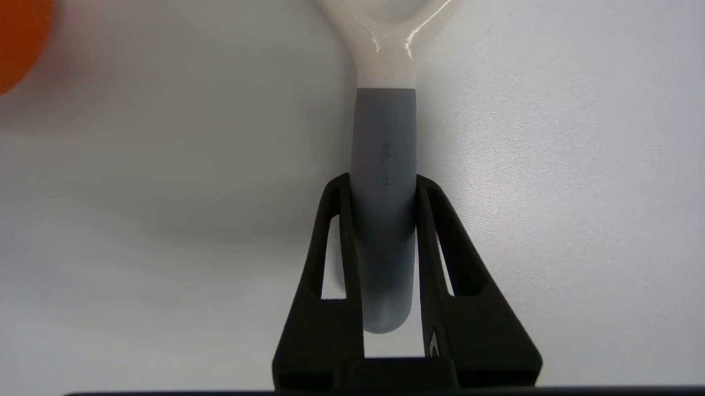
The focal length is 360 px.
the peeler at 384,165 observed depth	10 centimeters.
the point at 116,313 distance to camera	14 centimeters.
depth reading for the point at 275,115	12 centimeters.
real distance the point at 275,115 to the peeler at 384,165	4 centimeters.
